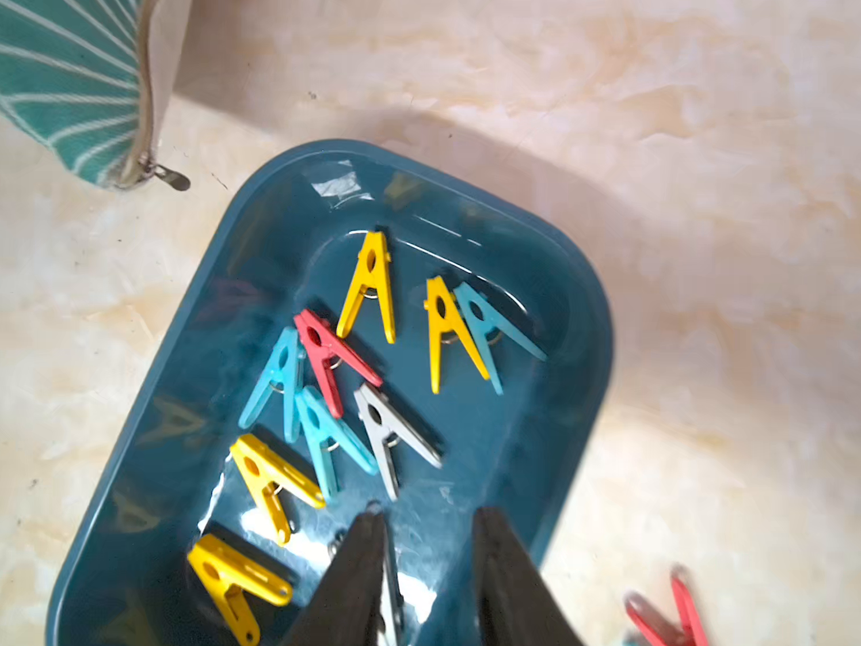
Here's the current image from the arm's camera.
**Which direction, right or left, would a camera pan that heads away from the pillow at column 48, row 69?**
Right.

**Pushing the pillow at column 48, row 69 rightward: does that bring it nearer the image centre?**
Yes.

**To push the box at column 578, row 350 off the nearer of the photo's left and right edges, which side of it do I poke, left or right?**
Left.

